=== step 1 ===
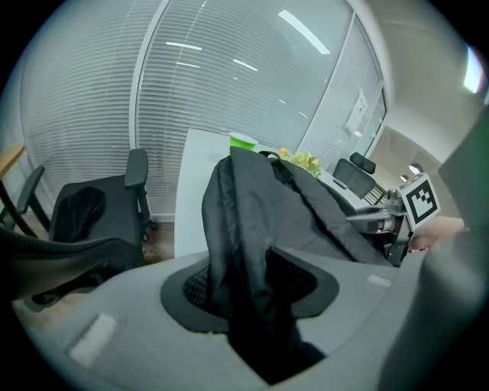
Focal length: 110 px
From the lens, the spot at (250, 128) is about 634mm away.
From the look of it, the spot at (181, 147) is 564mm from the camera.
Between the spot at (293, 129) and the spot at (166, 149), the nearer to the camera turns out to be the spot at (166, 149).
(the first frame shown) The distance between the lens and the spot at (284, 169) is 194mm.
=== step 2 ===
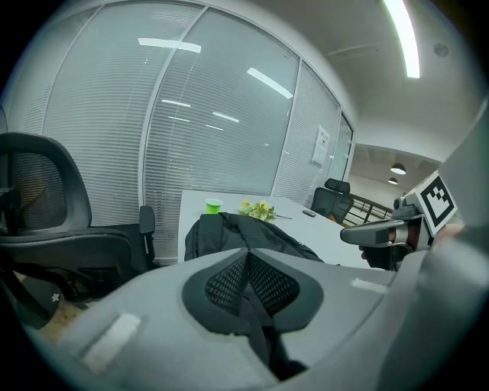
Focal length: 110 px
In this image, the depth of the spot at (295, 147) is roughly 1081mm.
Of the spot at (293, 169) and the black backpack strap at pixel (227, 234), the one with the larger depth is the spot at (293, 169).
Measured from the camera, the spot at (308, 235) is 493mm away.
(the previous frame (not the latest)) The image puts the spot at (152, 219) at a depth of 797mm.
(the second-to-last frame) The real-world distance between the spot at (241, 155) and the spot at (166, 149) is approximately 615mm.
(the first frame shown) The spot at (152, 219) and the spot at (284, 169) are 1071mm apart.
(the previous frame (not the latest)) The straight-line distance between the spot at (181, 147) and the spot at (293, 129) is 736mm.
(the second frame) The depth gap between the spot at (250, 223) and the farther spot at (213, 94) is 225mm.
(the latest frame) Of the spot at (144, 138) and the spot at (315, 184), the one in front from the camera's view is the spot at (144, 138).
